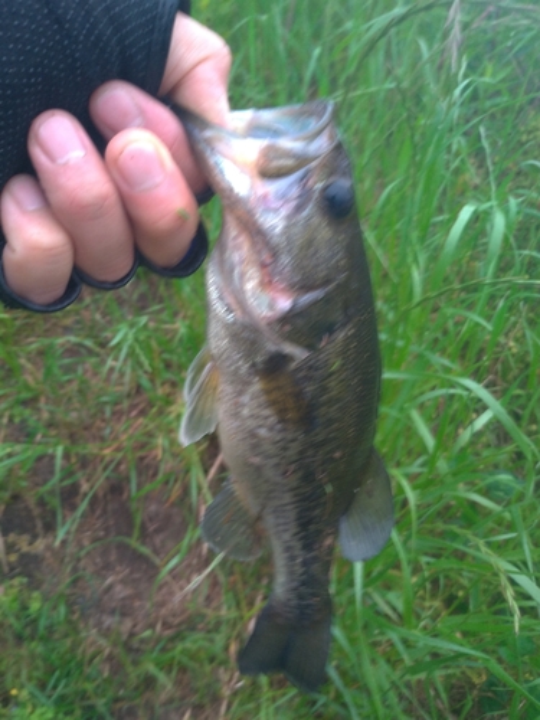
What distance separates the fish from the camera? I need it in centimeters. -> 35.9 centimeters
What distance separates pixel x=45, y=3 from the camera? I need it in centimeters. -> 30.4 centimeters
What distance separates pixel x=46, y=520 from the camera? I need it in centimeters. -> 51.9 centimeters
What distance separates pixel x=282, y=494 from the camera? I need it in centimeters. -> 38.8 centimeters
What distance separates pixel x=301, y=592 from the camera? I need it in centimeters. -> 40.9 centimeters
What distance separates the fish located at x=288, y=372 from pixel x=301, y=592? I need it in centimeters. -> 11.1 centimeters
What distance separates pixel x=46, y=520 from pixel x=45, y=3? I need it in centimeters. -> 30.4 centimeters
